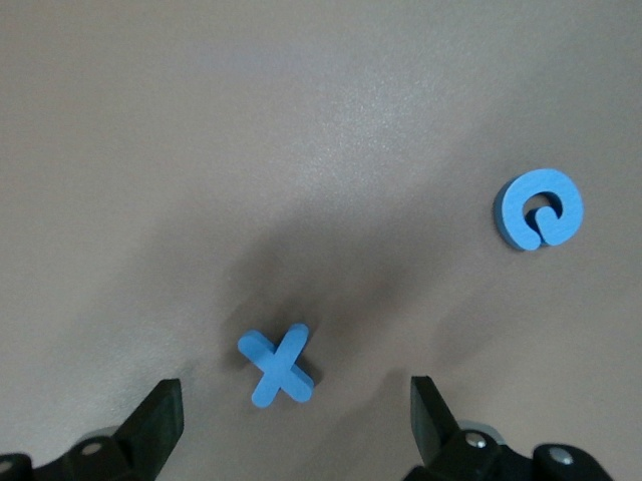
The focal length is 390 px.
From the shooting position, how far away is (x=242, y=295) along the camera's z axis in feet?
0.531

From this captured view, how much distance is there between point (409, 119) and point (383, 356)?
9.8 cm

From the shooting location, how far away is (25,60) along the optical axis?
153 millimetres

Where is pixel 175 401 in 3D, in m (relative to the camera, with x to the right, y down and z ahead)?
(-0.055, 0.059, 0.143)

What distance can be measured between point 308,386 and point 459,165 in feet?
0.357

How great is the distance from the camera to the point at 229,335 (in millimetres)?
163

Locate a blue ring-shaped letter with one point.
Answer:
(539, 208)

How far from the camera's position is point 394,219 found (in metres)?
0.158

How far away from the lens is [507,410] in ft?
0.542

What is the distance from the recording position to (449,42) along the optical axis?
152 millimetres

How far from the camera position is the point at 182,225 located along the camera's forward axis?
159 mm

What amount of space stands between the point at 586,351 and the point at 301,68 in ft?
0.546

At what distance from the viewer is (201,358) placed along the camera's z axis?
164mm

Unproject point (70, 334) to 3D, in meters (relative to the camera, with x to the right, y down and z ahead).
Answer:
(-0.107, 0.039, 0.163)

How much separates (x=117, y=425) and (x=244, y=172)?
12.2 cm
